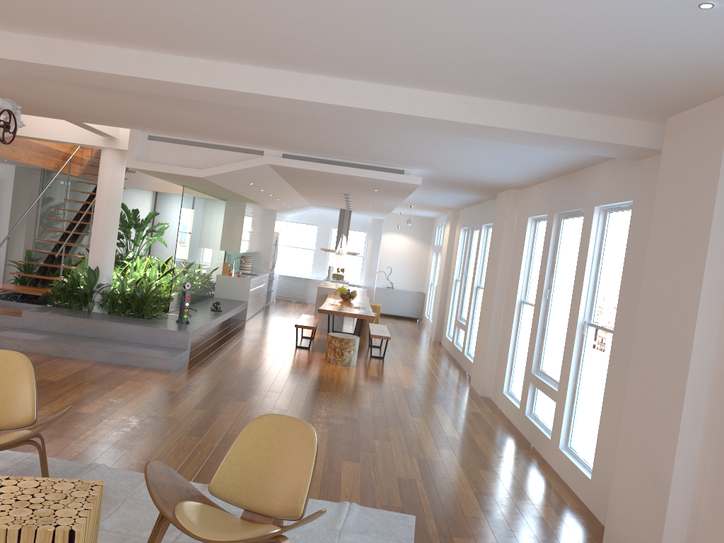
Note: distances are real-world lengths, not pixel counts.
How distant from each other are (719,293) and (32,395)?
4133mm

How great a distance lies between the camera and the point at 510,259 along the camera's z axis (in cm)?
803

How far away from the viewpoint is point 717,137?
3418 millimetres

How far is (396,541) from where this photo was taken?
12.2 feet

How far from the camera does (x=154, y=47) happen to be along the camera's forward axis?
397 centimetres

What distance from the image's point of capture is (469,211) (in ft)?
37.8

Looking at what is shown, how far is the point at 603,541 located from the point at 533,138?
2741 mm

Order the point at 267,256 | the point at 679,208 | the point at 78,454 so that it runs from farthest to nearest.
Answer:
the point at 267,256
the point at 78,454
the point at 679,208

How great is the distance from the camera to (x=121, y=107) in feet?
19.2

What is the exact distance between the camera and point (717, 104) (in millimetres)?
3455

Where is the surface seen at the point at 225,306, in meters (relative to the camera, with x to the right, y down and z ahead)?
(-2.37, 0.61, 10.94)

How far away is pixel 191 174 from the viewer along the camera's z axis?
7.25 m

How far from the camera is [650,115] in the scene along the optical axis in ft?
13.2

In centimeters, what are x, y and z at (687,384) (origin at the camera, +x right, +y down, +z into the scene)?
(176, 61, 339)

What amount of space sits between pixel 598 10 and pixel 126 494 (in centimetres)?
368

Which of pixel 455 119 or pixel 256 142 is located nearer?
pixel 455 119

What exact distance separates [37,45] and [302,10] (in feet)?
7.08

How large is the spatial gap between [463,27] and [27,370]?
3397mm

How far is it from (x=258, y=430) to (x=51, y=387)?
3.47 m

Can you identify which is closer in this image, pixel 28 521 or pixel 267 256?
pixel 28 521

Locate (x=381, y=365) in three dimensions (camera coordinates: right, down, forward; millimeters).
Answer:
(292, 1406, 9407)

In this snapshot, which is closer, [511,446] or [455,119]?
[455,119]

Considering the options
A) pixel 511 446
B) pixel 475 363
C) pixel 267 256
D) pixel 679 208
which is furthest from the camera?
pixel 267 256
